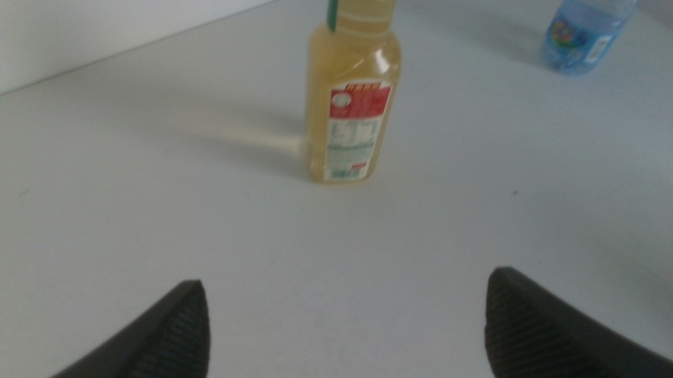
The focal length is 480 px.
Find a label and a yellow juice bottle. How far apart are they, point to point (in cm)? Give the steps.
Label: pixel (359, 99), depth ≈ 33.5 cm
Yellow juice bottle: pixel (353, 46), depth ≈ 30.6 cm
Gap in the image plane ≈ 2.8 cm
Depth gap = 33.5 − 30.6 = 2.9 cm
Total distance = √(gap in the image plane² + depth gap²) = √(2.8² + 2.9²) = 4.0 cm
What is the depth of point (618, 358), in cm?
7.6
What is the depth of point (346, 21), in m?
0.30
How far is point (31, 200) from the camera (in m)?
0.38
